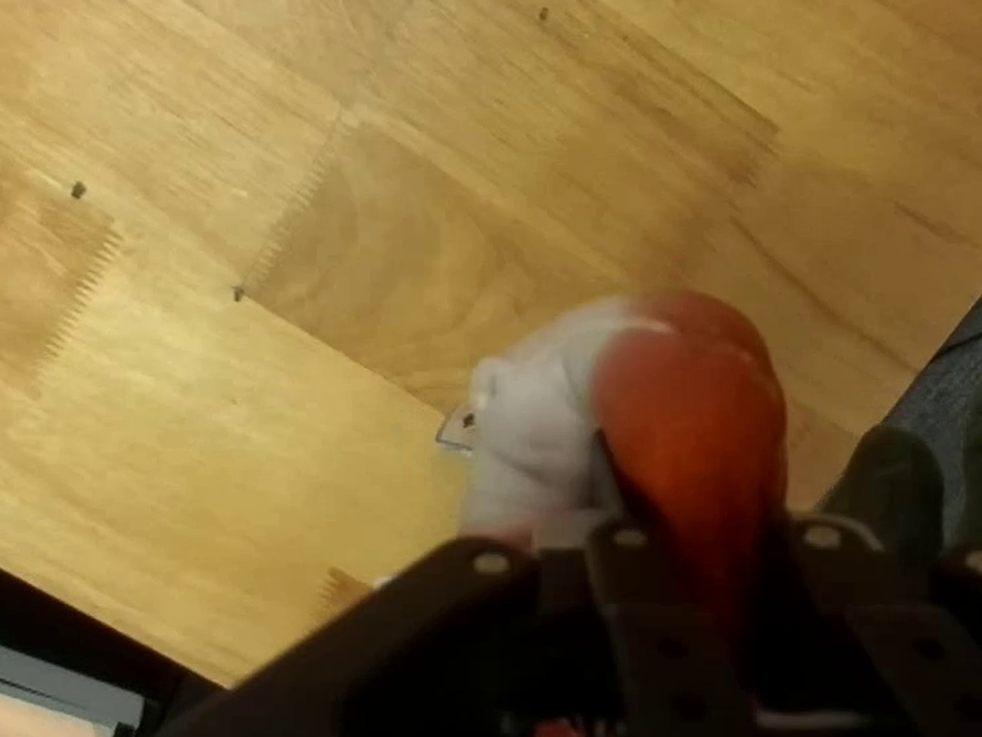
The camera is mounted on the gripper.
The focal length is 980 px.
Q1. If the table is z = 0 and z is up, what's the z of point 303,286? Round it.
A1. Point 303,286 is 0.00 m above the table.

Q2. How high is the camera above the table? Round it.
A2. The lens's height over the table is 0.35 m.

